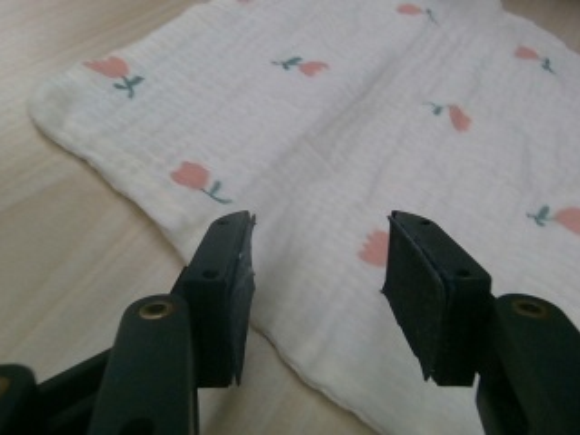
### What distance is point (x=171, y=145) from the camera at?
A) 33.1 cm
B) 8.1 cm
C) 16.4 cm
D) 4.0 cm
C

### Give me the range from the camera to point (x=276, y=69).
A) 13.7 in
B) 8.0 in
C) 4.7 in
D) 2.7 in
B

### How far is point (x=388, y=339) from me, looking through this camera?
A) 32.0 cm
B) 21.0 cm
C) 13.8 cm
C

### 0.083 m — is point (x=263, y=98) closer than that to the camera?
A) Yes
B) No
B

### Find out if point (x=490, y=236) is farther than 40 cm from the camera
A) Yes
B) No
B

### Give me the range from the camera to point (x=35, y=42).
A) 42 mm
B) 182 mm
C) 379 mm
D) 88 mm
B

